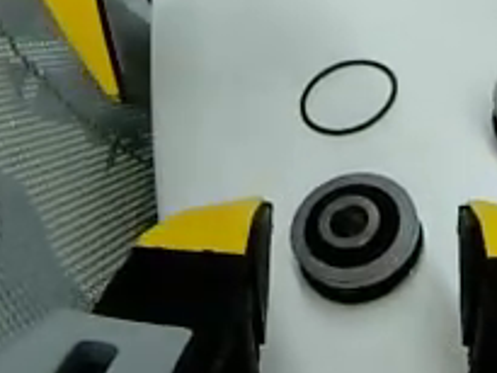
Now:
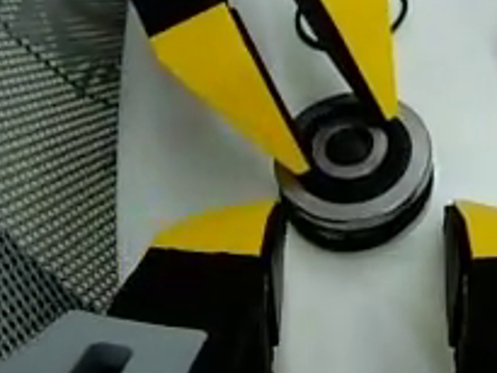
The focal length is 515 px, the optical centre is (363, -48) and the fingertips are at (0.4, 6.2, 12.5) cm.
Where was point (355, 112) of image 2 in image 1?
[353, 192]
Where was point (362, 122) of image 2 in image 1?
[359, 200]
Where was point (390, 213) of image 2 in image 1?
[386, 272]
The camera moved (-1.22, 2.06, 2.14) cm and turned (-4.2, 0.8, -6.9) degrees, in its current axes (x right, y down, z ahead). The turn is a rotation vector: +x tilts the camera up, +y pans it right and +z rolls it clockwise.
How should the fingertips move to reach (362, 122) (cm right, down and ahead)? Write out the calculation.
Same point in image 1: (359, 200)
Lens distortion: too large to triangulate
Depth by eye ≈ 13.2 cm
Right of the camera = (x - centre x) * depth / focal length = (362 - 363) * 13.2 / 515 = 0.0 cm
Down from the camera = (y - centre y) * depth / focal length = (122 - (-48)) * 13.2 / 515 = 4.4 cm
From the fingertips = (right, down, depth) - fingertips = (0.0, 4.4, 13.2) - (0.4, 6.2, 12.5) = (-0.4, -1.8, 0.7) cm
If I closed now, would that point be between the fingertips? maybe
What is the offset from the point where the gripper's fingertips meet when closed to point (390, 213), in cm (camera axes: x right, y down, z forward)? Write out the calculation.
Same point in image 1: (386, 272)
Lens distortion: too large to triangulate
Depth by eye ≈ 11.3 cm
Right of the camera ≈ 0.7 cm
Down from the camera ≈ 6.3 cm
From the fingertips = (right, down, depth) - fingertips = (0.7, 6.3, 11.3) - (0.4, 6.2, 12.5) = (0.3, 0.1, -1.2) cm
If I closed now, would that point be between the fingertips? yes
